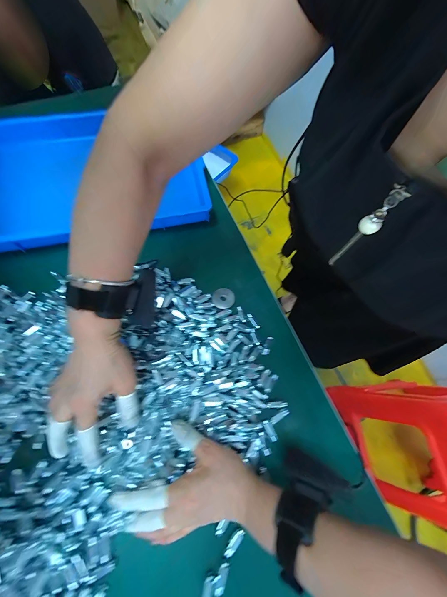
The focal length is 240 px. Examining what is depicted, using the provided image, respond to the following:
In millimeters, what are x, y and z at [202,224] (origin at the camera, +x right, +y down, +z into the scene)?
(-41, -143, 464)

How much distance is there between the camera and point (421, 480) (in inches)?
39.93

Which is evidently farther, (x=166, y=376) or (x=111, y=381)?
(x=166, y=376)

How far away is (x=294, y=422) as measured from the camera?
13.59 inches

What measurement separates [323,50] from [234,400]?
0.363 metres

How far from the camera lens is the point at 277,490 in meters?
0.240

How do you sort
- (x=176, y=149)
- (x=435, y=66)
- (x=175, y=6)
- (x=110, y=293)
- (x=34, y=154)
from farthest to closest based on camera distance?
(x=175, y=6), (x=34, y=154), (x=110, y=293), (x=176, y=149), (x=435, y=66)

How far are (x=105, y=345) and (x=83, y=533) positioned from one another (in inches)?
8.95

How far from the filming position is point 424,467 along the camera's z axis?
1015mm

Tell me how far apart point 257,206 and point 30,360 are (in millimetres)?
1373

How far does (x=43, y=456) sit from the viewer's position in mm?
313

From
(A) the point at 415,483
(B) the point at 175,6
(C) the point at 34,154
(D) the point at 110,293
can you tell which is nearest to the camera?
(D) the point at 110,293

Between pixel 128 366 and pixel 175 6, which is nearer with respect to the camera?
pixel 128 366

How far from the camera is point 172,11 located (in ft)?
5.651

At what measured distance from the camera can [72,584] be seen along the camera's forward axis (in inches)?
10.38

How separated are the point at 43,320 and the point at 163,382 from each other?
0.205 metres

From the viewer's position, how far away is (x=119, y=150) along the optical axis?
8.03 inches

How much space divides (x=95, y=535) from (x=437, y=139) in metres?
0.479

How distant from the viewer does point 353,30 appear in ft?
0.443

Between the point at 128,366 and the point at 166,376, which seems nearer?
the point at 128,366

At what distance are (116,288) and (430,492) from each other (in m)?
1.487

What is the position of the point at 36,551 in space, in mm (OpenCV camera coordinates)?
(-208, 281, 268)

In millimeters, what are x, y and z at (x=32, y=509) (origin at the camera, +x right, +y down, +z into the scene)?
(-229, 253, 288)
